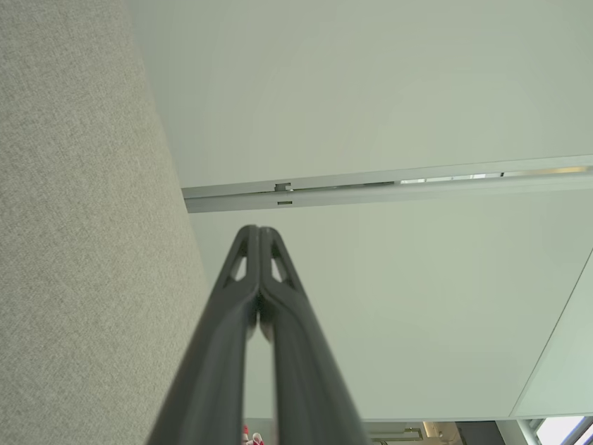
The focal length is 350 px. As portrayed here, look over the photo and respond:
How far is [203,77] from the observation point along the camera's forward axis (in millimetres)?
613

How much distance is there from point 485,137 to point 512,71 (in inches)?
4.87

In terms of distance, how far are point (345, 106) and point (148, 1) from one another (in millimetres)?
390

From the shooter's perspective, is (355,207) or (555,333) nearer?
(355,207)

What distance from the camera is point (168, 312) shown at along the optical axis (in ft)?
0.974

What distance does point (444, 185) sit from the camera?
30.80 inches

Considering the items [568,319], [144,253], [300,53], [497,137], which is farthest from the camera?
[568,319]

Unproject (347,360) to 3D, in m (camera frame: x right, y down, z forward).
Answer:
(0.153, 0.430, 1.102)

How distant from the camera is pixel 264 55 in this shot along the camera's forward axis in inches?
23.67

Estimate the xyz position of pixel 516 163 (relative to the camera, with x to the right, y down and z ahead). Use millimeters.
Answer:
(440, -120, 754)

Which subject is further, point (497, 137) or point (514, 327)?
point (514, 327)

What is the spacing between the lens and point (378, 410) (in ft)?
4.171

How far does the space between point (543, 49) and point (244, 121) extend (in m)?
0.538

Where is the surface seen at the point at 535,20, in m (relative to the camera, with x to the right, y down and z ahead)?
(0.393, -0.335, 0.605)

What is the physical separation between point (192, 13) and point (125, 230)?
18.84 inches

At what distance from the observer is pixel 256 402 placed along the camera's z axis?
46.39 inches

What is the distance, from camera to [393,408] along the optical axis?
127.0 centimetres

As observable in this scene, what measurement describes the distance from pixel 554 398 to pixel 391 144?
1136mm

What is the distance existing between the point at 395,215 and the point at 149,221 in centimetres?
64.2

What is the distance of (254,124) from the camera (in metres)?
0.674

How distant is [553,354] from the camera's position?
1.111 metres

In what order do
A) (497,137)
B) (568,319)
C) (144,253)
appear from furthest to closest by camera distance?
(568,319) → (497,137) → (144,253)

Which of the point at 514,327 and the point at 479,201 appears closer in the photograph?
the point at 479,201
